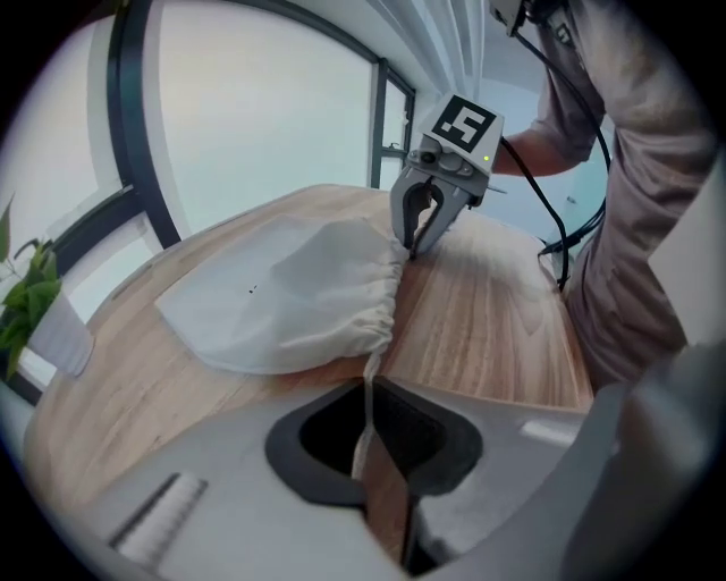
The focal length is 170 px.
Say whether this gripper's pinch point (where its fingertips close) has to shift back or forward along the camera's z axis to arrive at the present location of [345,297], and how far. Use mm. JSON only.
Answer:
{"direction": "forward", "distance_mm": 44}

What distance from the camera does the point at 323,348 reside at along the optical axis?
124 millimetres

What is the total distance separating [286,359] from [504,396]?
17.4 centimetres

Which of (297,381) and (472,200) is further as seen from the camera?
(472,200)

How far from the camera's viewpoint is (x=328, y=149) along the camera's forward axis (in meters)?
0.879

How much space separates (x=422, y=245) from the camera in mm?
207

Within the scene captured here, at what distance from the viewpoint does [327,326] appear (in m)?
0.137

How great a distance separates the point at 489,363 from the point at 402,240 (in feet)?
0.562

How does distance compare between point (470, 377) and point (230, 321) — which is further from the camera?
point (230, 321)

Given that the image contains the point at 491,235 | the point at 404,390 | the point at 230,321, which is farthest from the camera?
the point at 491,235

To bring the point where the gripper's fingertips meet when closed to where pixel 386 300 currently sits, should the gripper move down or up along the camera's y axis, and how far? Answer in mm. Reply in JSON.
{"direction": "up", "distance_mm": 48}

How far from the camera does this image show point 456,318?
0.160 metres

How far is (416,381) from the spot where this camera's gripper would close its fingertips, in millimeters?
32

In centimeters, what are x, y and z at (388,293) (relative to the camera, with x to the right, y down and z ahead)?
(2.1, 0.0, 16.2)

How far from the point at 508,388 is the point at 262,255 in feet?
1.018

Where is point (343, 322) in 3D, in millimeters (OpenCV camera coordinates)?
(-20, 24, 139)

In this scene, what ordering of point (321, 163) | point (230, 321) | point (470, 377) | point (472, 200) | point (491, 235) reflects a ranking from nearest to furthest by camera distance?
point (470, 377) → point (230, 321) → point (472, 200) → point (491, 235) → point (321, 163)

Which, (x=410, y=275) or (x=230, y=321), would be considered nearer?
(x=230, y=321)

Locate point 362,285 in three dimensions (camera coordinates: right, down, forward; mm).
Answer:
(-4, -8, 165)

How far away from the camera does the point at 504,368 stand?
0.120 meters

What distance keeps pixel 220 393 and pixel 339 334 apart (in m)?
0.121

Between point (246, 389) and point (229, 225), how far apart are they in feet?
1.212

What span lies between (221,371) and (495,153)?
34.0cm

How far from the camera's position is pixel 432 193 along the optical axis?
0.664 feet

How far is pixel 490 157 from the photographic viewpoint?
4.97 inches

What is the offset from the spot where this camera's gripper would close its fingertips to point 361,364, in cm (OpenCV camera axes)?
(-1.2, 0.3, 2.0)

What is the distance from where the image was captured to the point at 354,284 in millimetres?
166
